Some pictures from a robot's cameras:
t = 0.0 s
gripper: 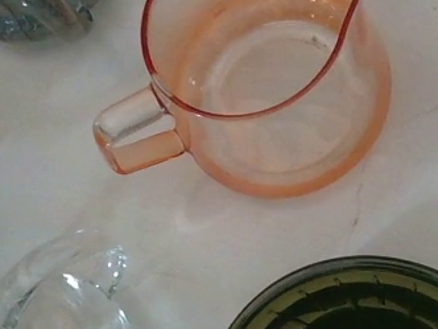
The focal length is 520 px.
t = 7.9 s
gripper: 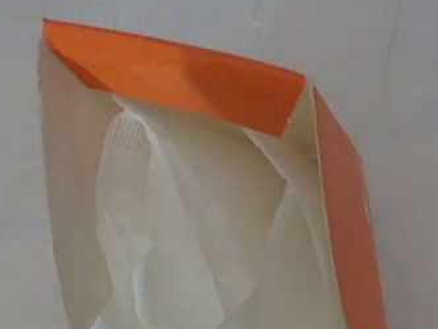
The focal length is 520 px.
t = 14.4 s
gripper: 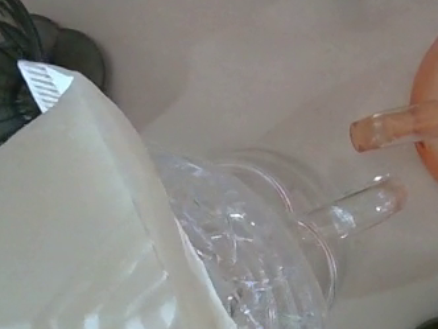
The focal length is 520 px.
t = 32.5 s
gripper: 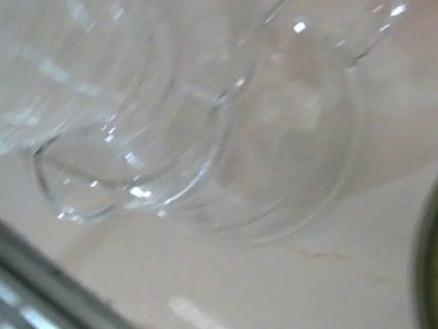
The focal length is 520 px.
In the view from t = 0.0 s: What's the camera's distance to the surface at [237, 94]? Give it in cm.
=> 27.3 cm
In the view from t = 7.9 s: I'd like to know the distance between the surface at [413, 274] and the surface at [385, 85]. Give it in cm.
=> 7.9 cm
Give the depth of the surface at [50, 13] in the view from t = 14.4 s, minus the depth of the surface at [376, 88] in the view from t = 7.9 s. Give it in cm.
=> 10.5 cm
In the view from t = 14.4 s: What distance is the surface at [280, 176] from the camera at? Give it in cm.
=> 28.7 cm
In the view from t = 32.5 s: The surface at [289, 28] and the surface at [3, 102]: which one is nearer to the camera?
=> the surface at [3, 102]
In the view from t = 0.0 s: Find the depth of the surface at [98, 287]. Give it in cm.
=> 27.1 cm
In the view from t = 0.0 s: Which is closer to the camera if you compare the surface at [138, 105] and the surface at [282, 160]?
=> the surface at [138, 105]
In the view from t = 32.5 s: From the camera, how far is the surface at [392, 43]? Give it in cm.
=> 22.5 cm
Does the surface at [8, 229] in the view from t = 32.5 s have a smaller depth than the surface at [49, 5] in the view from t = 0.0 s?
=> no
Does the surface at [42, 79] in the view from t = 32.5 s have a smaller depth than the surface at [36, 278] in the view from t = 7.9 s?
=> yes
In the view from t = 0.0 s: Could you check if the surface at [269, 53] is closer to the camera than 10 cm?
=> no
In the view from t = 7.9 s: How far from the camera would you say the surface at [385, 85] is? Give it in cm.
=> 21.8 cm
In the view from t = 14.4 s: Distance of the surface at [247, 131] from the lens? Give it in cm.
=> 29.3 cm
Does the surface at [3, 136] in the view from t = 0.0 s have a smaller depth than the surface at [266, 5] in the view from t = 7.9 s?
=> no
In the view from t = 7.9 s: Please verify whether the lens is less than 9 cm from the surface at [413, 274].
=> no
